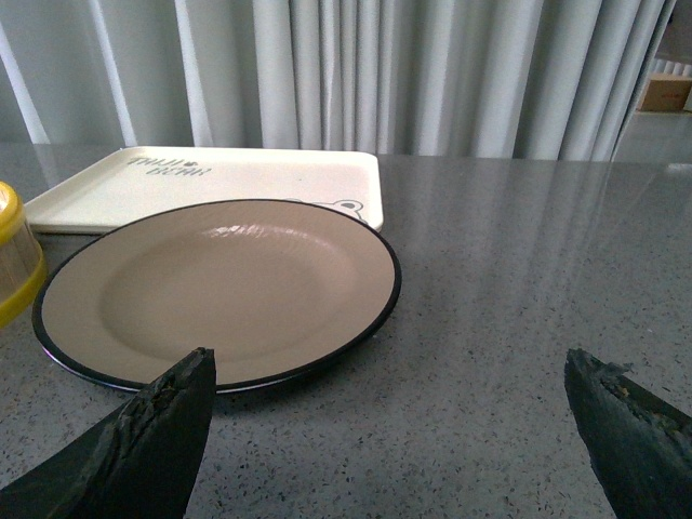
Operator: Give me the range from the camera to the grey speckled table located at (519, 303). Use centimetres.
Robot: About 34.3 cm.
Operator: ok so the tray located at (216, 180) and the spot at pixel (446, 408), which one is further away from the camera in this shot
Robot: The tray located at (216, 180).
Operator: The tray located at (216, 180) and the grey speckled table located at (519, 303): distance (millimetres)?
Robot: About 412 mm.
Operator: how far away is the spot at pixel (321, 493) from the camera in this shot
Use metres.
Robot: About 0.203 m.
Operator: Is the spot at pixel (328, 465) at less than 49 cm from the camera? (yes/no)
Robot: Yes.
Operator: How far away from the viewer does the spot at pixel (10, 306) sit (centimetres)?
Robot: About 30.9 cm.
